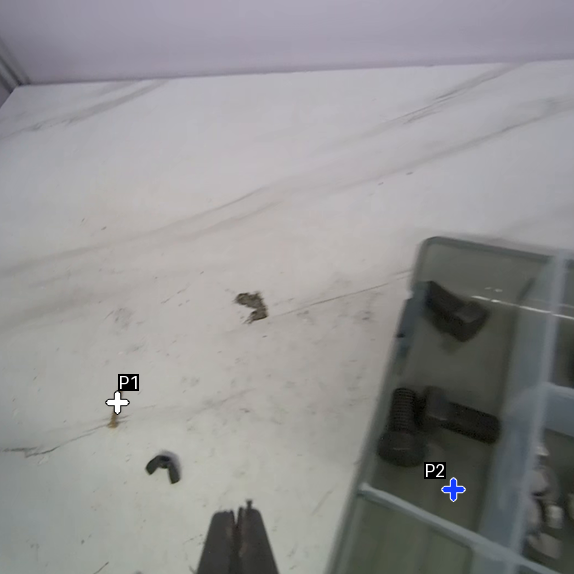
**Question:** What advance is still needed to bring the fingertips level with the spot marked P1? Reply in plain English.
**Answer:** Around 7.0 inches forward.

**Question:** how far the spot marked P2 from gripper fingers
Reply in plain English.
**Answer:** The fingertips are 6.9 inches from the spot marked P2.

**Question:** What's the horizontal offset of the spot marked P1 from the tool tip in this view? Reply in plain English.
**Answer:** Estimate: 3.5 inches left.

